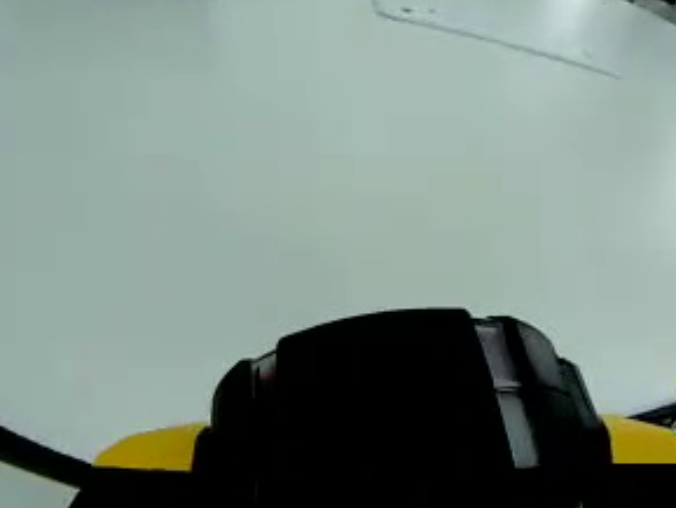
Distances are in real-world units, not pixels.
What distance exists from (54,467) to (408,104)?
0.968 ft

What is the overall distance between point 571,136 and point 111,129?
0.33 meters

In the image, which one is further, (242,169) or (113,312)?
(242,169)

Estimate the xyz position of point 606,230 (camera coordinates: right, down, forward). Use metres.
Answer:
(0.166, -0.012, 0.276)

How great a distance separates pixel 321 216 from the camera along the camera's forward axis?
235 mm

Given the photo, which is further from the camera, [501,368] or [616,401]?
[616,401]

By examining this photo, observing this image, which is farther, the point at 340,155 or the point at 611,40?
the point at 611,40

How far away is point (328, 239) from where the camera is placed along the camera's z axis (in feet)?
0.74

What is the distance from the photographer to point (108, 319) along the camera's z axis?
6.93 inches

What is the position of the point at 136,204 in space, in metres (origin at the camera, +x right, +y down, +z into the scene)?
(-0.094, -0.020, 0.217)

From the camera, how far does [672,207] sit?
0.32 m

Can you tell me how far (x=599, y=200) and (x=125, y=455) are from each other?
1.020 feet

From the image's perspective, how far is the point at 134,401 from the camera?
0.511 feet

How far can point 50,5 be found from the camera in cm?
32.9

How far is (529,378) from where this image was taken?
0.09 m

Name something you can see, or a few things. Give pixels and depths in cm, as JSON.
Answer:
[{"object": "tape measure", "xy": [394, 438], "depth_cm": 7.8}]

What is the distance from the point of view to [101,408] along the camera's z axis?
15.0 cm

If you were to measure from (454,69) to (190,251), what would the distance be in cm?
28.6
